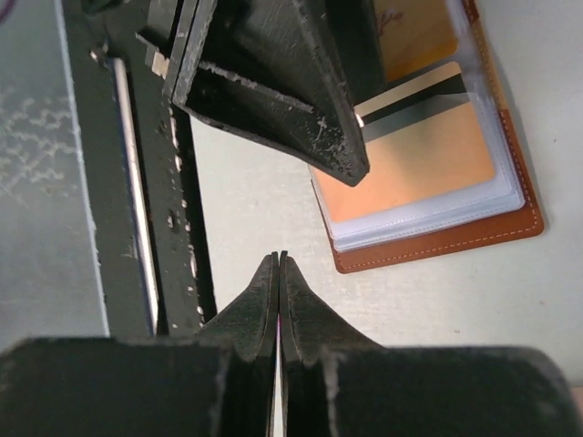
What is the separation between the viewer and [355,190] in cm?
20.8

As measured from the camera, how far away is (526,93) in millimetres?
173

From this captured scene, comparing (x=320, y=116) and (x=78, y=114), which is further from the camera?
(x=78, y=114)

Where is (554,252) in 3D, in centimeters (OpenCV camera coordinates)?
(11.6, 1.5, 17.4)

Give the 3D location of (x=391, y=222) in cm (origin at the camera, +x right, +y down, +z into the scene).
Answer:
(5.1, 0.2, 20.1)

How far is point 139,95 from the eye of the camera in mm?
304

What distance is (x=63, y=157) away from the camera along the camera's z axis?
364mm

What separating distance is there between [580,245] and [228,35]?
16.8 centimetres

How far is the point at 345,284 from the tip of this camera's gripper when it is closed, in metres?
0.090

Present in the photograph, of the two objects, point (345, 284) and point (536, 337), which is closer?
point (536, 337)

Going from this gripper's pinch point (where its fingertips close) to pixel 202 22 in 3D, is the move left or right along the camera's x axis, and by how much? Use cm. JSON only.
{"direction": "left", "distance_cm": 2.3}

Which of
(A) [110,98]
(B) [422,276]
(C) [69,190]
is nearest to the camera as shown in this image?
(B) [422,276]

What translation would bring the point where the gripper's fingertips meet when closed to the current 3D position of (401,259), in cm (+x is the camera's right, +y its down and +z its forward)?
(6.2, 0.5, 5.6)

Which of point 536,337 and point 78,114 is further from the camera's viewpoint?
point 78,114

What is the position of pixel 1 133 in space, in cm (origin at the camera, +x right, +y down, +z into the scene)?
(-32.4, -9.5, 42.8)

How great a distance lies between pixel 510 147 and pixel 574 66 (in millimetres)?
39

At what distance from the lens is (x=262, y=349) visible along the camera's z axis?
66mm

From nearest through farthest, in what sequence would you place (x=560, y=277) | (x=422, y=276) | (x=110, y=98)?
1. (x=560, y=277)
2. (x=422, y=276)
3. (x=110, y=98)

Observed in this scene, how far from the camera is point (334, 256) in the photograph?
0.227m

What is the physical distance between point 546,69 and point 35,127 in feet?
1.409

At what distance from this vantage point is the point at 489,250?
188 millimetres

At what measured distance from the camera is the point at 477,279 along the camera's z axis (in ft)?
0.628

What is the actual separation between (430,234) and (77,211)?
315mm

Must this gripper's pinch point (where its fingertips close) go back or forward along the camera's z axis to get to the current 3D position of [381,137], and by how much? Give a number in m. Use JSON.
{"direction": "forward", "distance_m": 0.048}

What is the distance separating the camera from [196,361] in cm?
3.2

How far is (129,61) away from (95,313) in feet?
0.749

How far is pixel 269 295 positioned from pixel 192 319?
21.6 cm
